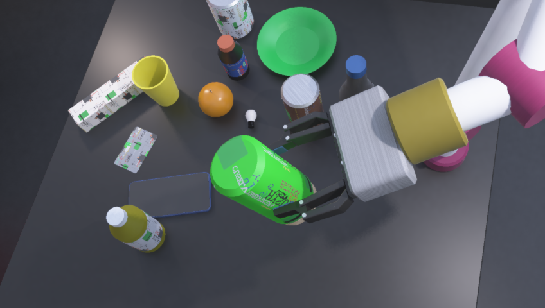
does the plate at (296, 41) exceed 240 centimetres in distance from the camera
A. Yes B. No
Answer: B
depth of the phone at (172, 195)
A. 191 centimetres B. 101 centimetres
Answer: B
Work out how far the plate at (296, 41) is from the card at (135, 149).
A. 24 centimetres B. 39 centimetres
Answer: B
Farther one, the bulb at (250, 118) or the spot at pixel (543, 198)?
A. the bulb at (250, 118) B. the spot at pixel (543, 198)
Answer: B
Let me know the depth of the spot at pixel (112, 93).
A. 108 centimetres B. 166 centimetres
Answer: A
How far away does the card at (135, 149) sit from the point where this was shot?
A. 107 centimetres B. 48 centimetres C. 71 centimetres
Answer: A
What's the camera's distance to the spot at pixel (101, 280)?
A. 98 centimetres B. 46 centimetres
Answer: A
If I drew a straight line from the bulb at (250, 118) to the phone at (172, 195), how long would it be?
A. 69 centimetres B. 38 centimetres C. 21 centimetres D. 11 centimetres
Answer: C
